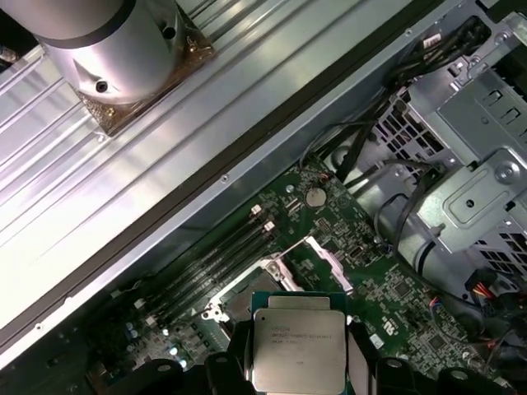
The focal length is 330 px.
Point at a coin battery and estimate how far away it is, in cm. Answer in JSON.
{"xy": [315, 197], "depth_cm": 32.6}
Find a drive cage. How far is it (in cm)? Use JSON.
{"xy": [470, 190], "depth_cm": 24.3}
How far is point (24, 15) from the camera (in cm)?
25.8
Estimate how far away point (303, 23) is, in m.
0.38
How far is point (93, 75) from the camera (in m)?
0.33
